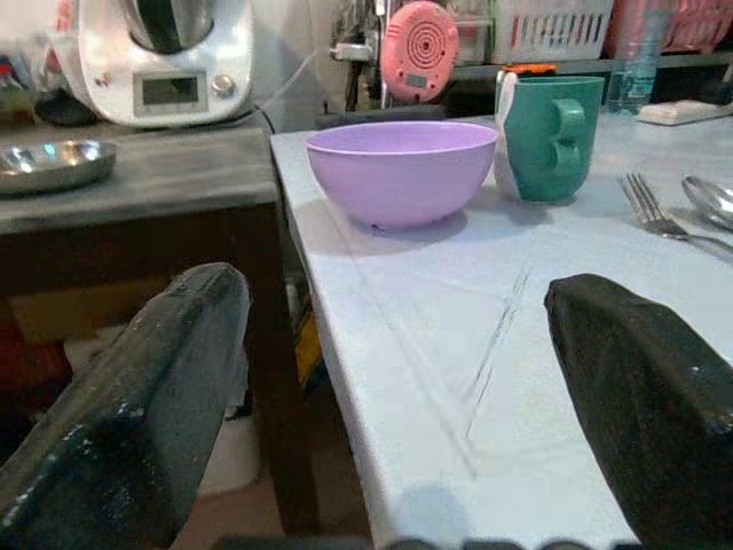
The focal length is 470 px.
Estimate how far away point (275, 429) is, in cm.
68.2
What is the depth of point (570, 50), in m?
0.878
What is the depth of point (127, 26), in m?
0.844
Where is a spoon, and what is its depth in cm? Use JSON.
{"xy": [711, 199], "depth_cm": 33.8}
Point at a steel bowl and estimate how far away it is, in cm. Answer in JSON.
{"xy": [67, 155], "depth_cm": 58.7}
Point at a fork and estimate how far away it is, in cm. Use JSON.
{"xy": [653, 218], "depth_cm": 33.3}
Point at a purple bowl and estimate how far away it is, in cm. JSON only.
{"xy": [393, 174], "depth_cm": 30.2}
